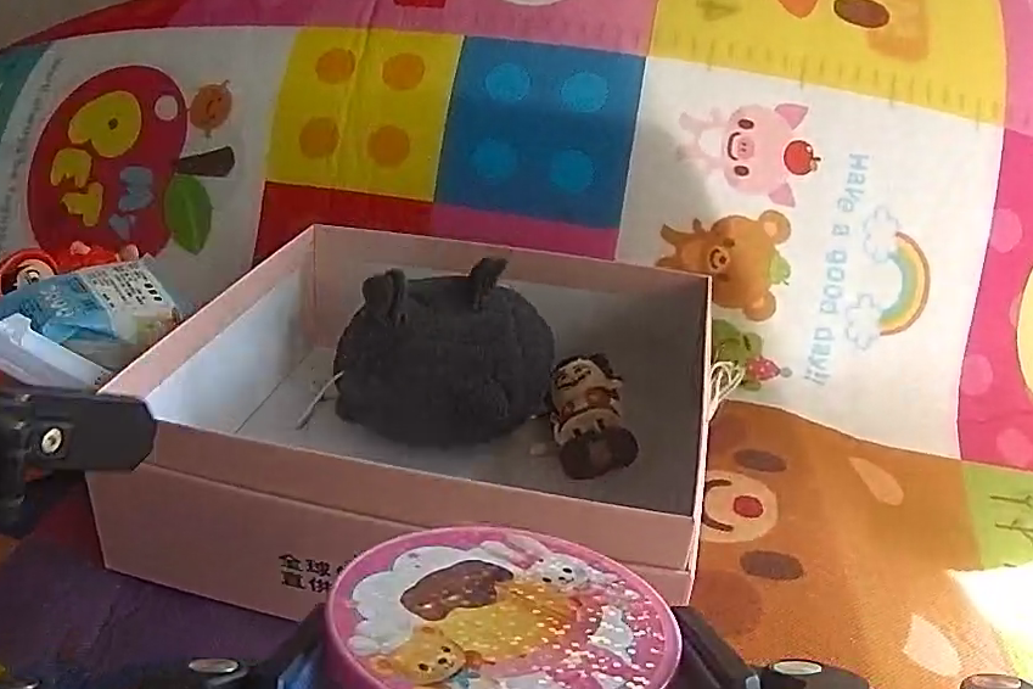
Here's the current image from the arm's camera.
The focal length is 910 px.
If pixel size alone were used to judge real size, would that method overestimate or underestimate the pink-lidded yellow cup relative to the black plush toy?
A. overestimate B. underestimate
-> A. overestimate
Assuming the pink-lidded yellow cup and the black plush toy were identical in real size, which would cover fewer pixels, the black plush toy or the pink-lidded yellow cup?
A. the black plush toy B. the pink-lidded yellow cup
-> A. the black plush toy
